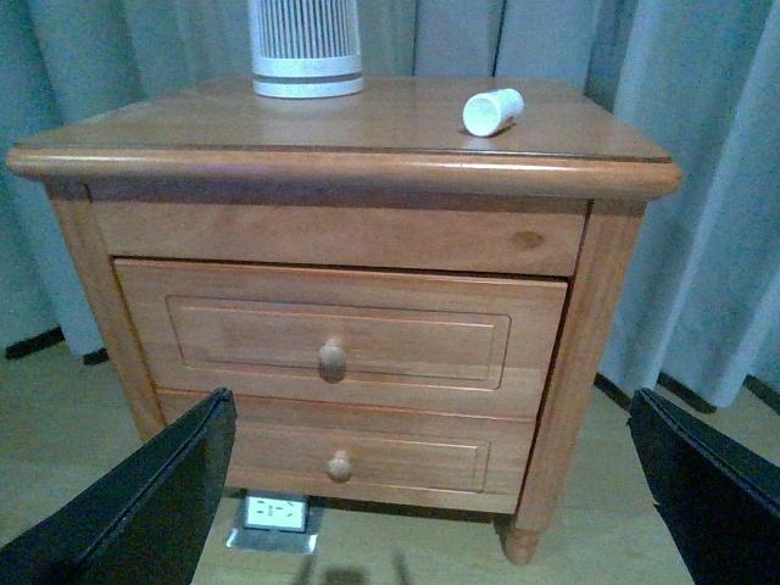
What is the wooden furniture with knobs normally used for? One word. Storage
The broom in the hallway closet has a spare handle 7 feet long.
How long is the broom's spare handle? 7 feet
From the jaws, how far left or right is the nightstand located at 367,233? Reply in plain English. Maybe 1.0 in left.
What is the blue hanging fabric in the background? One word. Curtain
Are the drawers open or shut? They are shut
